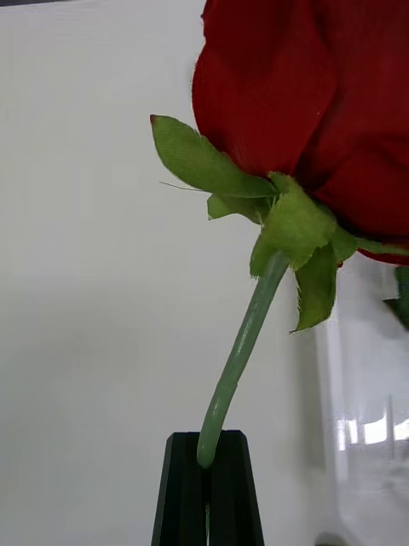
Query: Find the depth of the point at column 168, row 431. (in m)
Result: 0.371 m
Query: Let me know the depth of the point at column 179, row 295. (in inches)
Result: 14.1 in
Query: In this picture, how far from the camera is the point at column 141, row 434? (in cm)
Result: 37.3 cm
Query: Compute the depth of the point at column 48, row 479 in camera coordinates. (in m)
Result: 0.382 m
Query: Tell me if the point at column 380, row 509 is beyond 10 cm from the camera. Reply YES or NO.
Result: YES
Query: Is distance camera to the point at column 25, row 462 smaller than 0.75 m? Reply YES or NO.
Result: YES
